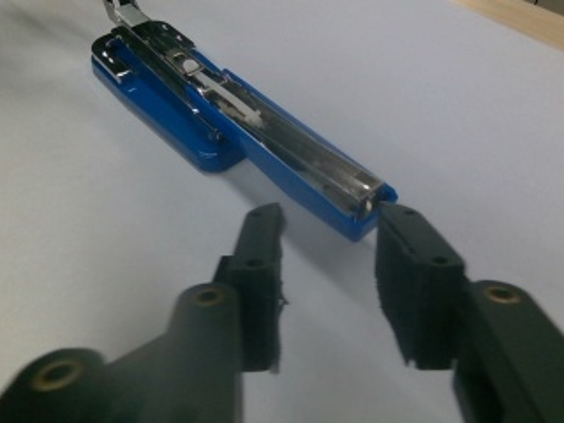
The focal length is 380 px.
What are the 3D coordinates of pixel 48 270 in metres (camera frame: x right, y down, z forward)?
(-0.098, 0.025, 0.164)

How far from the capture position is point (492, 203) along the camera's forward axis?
0.185m

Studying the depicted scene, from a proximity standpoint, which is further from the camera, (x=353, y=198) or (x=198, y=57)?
(x=198, y=57)

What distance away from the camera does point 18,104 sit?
0.229 meters

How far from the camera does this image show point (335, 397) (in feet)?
0.440

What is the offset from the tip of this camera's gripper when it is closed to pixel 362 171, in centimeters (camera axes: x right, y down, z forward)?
(1.8, -2.1, 3.3)

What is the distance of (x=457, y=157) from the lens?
20.3 centimetres

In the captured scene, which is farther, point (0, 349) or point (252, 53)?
point (252, 53)

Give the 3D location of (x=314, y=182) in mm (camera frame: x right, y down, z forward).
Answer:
(13, -11, 148)

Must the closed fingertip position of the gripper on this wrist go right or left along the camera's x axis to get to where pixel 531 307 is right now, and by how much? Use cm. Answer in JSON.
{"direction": "right", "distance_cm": 3.0}

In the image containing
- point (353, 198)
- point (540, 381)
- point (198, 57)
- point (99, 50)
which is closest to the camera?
point (540, 381)

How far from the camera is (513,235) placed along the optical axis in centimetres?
17.4

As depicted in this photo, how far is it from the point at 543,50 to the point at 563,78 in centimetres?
3.4

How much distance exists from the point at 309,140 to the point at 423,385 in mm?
104

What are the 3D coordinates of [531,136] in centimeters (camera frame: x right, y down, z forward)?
(14.3, -4.3, 21.3)

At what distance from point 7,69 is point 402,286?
0.284 m

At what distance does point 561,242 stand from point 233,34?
9.47 inches

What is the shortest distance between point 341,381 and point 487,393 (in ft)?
0.272

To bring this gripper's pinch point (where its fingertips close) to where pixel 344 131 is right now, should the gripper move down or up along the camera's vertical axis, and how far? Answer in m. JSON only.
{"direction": "up", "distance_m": 0.052}

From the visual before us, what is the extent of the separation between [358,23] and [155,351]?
28.6 centimetres

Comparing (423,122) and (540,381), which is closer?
(540,381)

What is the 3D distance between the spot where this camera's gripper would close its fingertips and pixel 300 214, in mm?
70

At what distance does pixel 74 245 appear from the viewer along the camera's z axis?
0.171 metres

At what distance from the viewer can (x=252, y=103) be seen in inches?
7.09

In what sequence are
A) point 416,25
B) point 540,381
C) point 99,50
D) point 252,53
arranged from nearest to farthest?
point 540,381
point 99,50
point 252,53
point 416,25

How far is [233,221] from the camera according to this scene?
179 mm

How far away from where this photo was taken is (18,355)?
0.144 m
